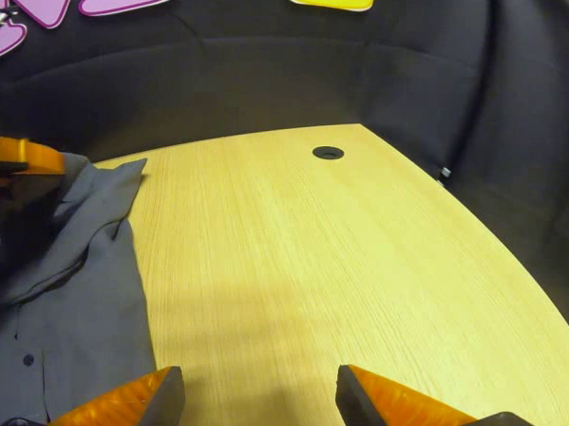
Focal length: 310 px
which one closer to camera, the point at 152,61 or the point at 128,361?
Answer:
the point at 128,361
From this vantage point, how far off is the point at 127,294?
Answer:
26cm
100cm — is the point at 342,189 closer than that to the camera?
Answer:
yep
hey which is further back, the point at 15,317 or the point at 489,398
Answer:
the point at 15,317
